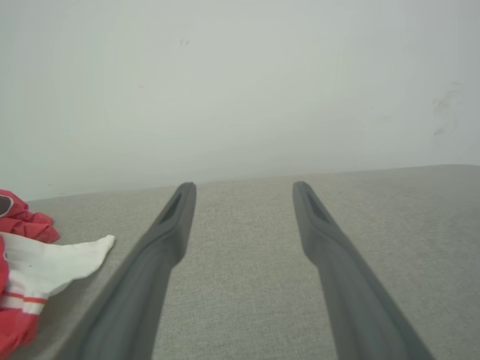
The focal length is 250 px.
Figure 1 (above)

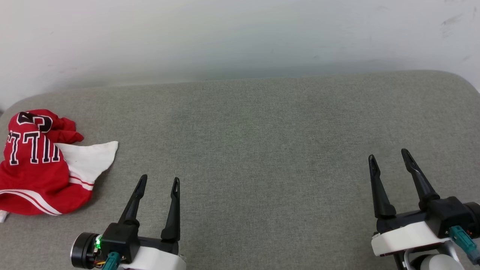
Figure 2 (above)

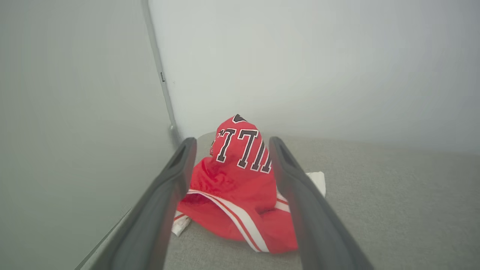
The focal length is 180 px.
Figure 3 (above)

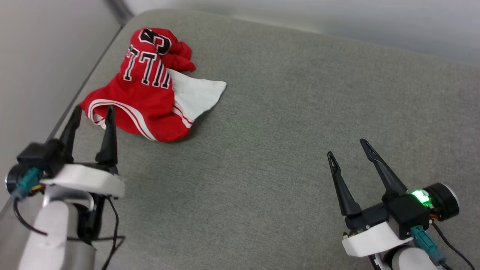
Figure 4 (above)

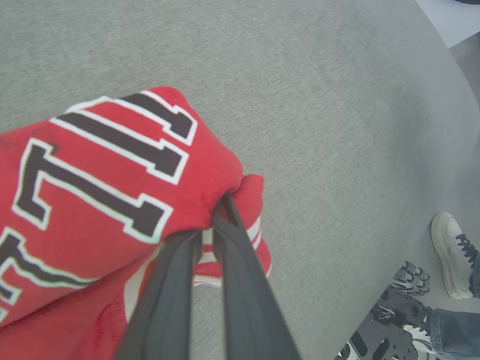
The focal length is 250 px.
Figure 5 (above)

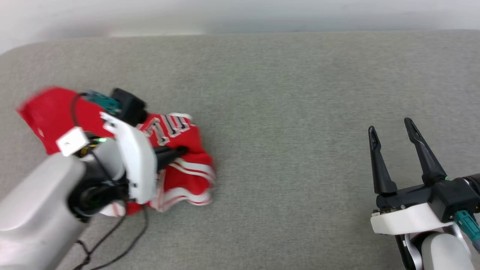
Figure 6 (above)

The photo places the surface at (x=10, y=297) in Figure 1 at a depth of 0.228 m.
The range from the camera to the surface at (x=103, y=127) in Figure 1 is 0.581 m.
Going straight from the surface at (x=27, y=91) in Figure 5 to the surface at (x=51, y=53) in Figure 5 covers 0.039 m.
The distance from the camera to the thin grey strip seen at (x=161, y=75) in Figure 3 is 0.702 m.
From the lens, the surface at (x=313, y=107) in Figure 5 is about 0.271 m away.
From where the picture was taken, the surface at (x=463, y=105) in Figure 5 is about 0.427 m away.
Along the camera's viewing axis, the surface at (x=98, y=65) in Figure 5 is 0.188 m out.
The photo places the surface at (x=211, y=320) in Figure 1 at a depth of 0.222 m.
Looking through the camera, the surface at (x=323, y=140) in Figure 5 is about 0.267 m away.
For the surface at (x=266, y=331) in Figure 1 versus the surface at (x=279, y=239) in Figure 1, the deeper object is the surface at (x=279, y=239) in Figure 1.
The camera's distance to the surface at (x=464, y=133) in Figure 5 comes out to 0.410 m.
